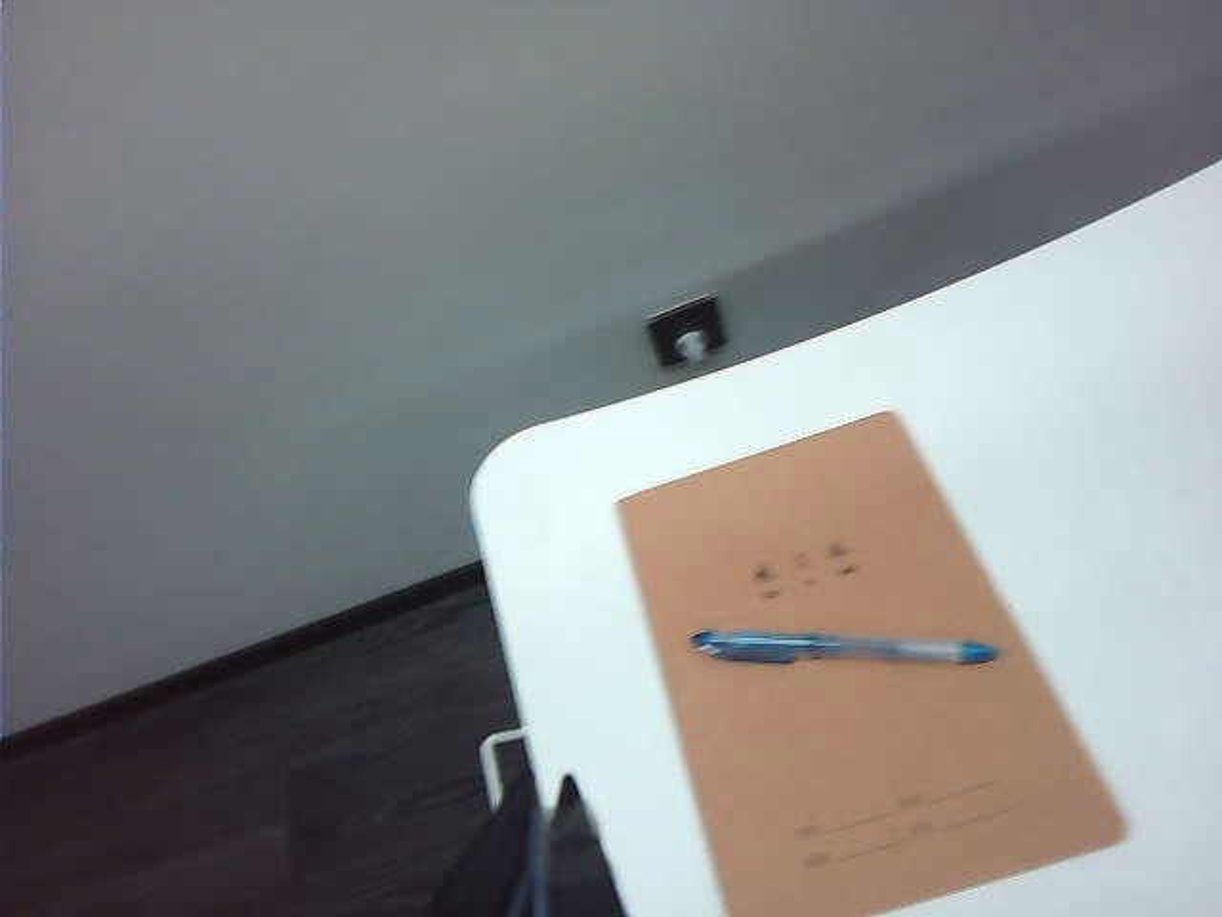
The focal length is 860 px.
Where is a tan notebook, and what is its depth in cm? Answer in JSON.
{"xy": [863, 784], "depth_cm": 41.2}
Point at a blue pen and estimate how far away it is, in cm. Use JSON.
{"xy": [722, 644], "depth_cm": 46.3}
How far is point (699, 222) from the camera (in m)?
0.93
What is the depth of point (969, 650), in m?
0.43
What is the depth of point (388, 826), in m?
1.19
